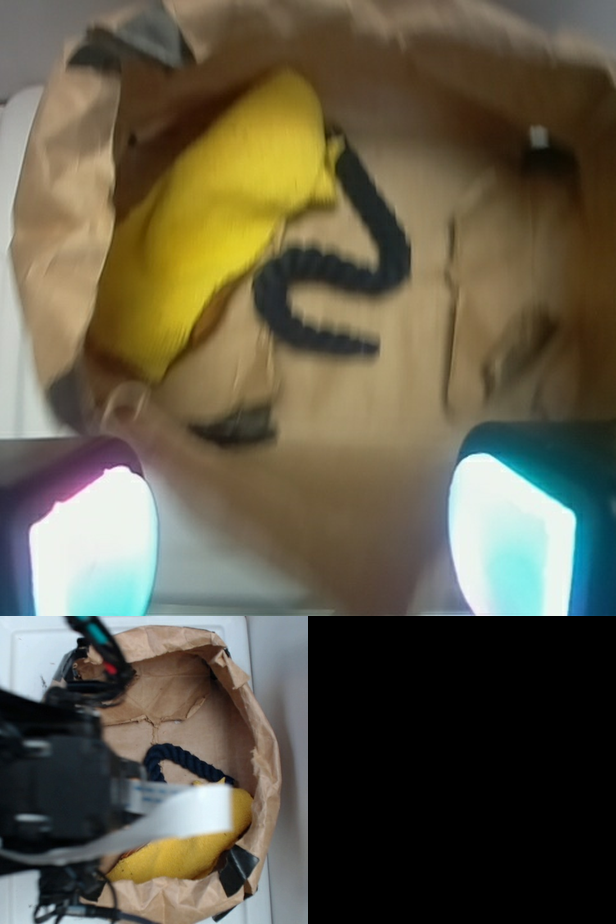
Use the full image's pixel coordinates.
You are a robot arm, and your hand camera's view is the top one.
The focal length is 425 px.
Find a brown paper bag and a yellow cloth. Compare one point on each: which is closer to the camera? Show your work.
Brown paper bag: at (614, 255), depth ≈ 15.8 cm
Yellow cloth: at (216, 207), depth ≈ 22.8 cm
Compare the depths: 15.8 < 22.8
Closer to the camera: brown paper bag
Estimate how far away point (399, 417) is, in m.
0.237
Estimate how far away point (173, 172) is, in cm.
22.3
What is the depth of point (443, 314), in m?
0.242
